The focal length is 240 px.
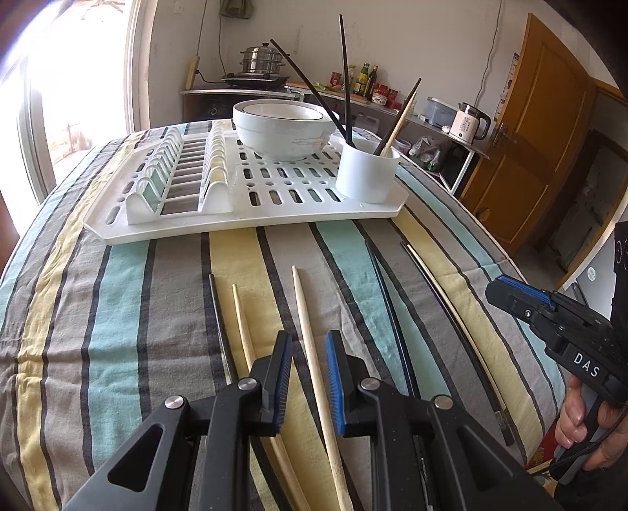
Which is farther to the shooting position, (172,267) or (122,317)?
(172,267)

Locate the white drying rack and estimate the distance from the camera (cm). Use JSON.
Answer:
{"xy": [252, 213], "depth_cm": 22.2}

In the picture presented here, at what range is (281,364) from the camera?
3.61 inches

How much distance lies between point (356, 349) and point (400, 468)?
11.8cm

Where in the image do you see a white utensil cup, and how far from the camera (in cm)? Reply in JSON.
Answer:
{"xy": [367, 171], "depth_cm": 23.9}

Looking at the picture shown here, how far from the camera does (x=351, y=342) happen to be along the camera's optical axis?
16.2 centimetres

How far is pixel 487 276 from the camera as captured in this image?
0.821 feet

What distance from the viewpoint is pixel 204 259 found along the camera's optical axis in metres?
0.185

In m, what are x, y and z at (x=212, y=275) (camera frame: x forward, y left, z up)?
(0.174, 0.075, 0.000)

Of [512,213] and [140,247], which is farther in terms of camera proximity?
[512,213]

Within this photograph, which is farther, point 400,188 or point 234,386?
point 400,188

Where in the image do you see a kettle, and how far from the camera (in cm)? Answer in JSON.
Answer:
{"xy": [469, 126], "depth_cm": 91.4}

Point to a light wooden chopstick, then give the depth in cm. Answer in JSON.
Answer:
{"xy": [314, 366], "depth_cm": 14.5}

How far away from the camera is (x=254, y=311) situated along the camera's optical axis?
0.539 feet

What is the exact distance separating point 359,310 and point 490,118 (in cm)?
145.9

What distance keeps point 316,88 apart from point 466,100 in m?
1.100

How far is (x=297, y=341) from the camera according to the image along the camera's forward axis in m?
0.156

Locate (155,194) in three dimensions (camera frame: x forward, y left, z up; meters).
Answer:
(0.205, 0.164, 0.085)

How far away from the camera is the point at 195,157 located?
296 mm

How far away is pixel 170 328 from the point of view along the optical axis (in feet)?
0.461
